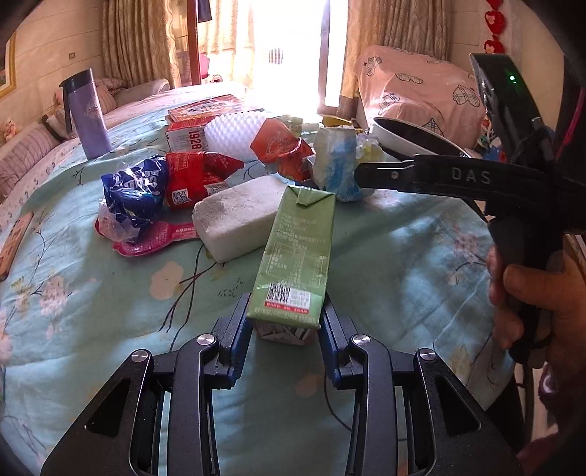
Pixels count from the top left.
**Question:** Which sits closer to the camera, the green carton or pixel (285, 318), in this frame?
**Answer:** Should be pixel (285, 318).

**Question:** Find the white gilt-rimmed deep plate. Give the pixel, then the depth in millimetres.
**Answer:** There isn't a white gilt-rimmed deep plate in this view.

